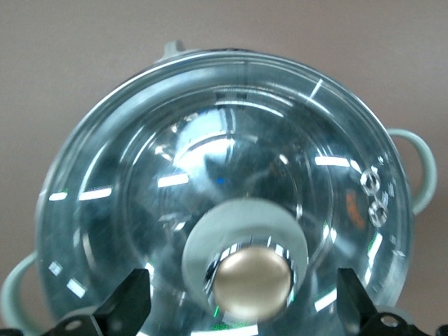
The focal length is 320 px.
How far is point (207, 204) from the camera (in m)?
0.23
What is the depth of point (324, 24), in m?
0.34
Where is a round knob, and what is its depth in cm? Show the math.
Position in the image: (250, 284)
Opposite edges: (212, 283), (292, 283)
Size in pixels = 292 − 212 = 80 px
Physical size ≈ 4.0 cm
Distance = focal length × physical size ÷ size in pixels = 320 × 4.0 ÷ 80 = 16.0 cm
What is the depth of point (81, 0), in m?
0.30
